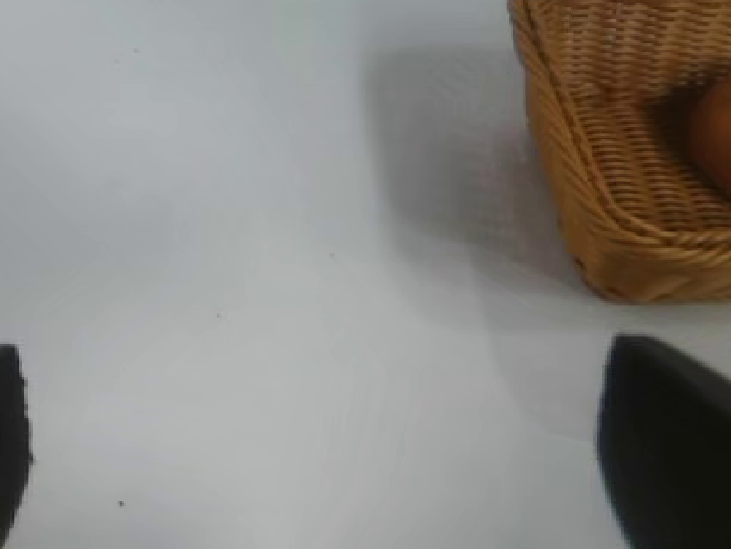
Tell me the distance from the camera to the table located at <195, 203>. approximately 44.7 cm
Checking: how far is pixel <66, 348> from my camera right now? approximately 38.6 cm
What's the distance from my viewpoint to pixel <36, 197>? approximately 43.9 cm
Camera-to-pixel <351, 501> range? approximately 35.6 cm
Please compute the straight-line distance between the table located at <195, 203> and pixel <100, 350>. approximately 9.6 cm
What's the z-distance of pixel <389, 35> from the camera? approximately 54.9 cm
Guess how far pixel <398, 376> is from the lens. approximately 39.5 cm
Along the viewing direction, how far away is pixel <100, 350>? approximately 38.7 cm
